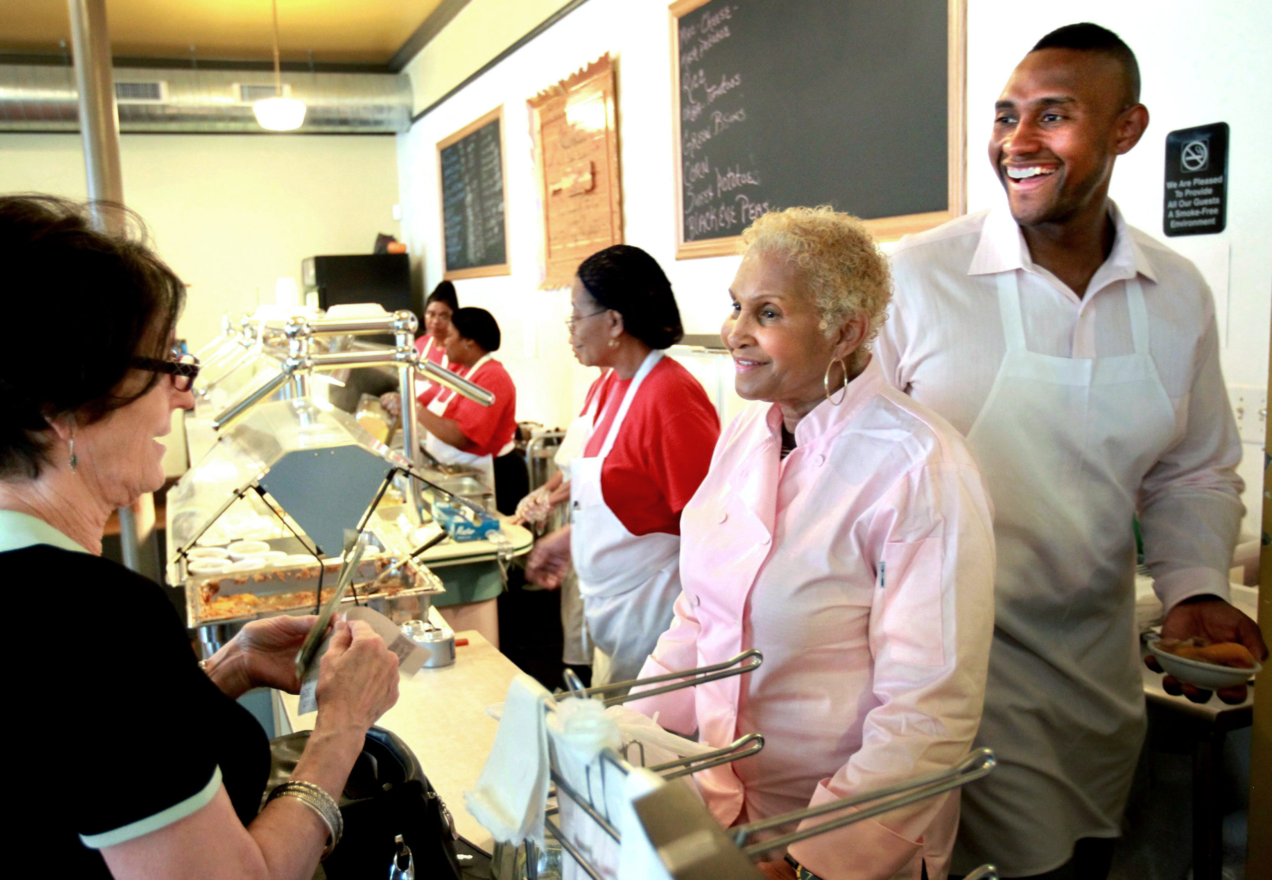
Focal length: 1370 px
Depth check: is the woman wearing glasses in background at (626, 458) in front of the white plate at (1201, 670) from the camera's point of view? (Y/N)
N
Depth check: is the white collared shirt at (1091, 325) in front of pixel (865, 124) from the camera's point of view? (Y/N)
Y
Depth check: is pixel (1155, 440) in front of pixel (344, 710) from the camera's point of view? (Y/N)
N
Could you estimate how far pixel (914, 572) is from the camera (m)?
1.59
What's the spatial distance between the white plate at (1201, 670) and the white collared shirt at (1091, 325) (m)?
0.48
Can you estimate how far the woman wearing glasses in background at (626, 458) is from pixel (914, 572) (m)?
1.15
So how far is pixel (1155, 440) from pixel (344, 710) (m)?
1.11
